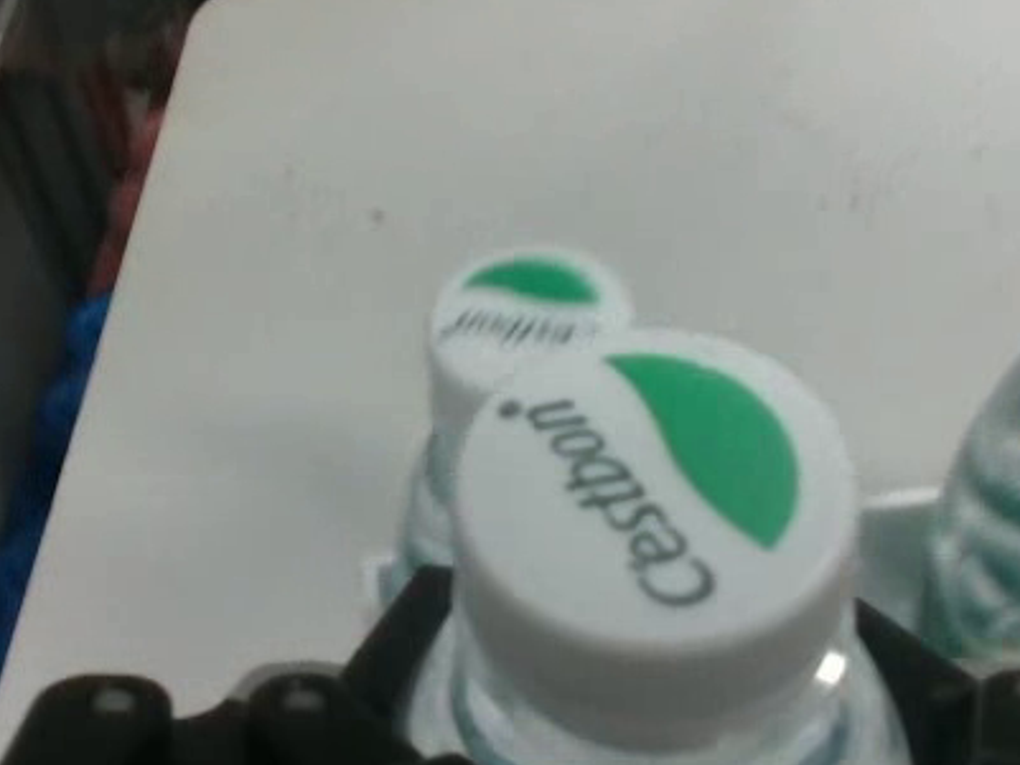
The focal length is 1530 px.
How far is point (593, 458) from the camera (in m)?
0.143
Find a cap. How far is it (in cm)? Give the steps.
Location: (660, 512)
Opposite edges: (656, 331), (656, 748)
Size in pixels = 748 - 331 = 417 px
Actual size ≈ 4.1 cm
Distance from the camera = focal length · actual size / size in pixels = 1530 · 4.1 / 417 = 15.0 cm
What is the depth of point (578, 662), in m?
0.131
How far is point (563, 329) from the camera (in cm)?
23.1
